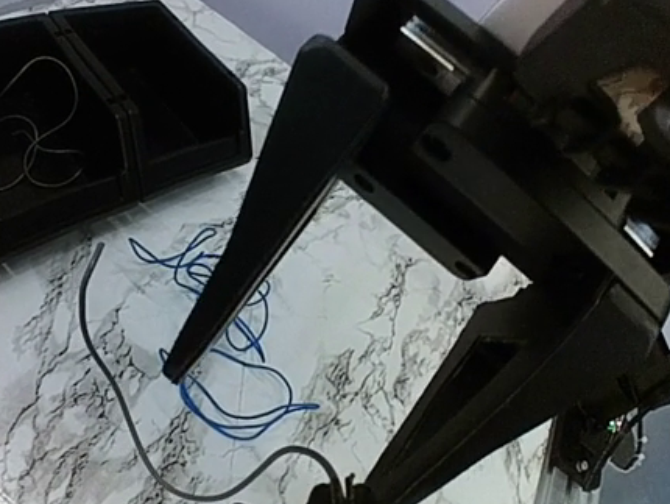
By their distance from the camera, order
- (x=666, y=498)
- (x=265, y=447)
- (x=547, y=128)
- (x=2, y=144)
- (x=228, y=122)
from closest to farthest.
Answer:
(x=547, y=128) → (x=265, y=447) → (x=2, y=144) → (x=228, y=122) → (x=666, y=498)

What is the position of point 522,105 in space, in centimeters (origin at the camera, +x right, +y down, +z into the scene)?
(3.9, -3.0, 10.2)

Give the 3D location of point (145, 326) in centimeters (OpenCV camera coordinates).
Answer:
(-12.8, 5.1, 33.8)

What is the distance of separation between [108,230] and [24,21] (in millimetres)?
183

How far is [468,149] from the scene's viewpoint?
3.91 inches

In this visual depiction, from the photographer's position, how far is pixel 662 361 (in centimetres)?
40.3

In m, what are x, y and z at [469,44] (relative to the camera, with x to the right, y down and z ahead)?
(0.028, -0.044, 0.103)

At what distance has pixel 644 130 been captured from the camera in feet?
0.204

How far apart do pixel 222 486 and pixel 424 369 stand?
0.208 m

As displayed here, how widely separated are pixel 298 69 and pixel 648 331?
92 millimetres

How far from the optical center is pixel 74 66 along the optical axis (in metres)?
0.338

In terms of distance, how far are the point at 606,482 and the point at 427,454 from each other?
47.7 centimetres

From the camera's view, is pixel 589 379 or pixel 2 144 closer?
pixel 589 379

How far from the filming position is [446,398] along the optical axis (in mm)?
136

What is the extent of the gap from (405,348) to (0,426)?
31.8 cm

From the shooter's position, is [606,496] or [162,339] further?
[606,496]

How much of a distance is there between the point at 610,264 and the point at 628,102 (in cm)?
5.1

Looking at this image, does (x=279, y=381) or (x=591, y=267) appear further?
(x=279, y=381)

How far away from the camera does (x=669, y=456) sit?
54.3 cm

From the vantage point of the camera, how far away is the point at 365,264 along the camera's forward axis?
482 mm

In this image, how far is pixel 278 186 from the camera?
0.337ft

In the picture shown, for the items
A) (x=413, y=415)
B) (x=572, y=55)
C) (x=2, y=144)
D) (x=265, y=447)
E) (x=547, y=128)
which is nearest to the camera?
(x=572, y=55)

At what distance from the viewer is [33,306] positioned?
303 mm
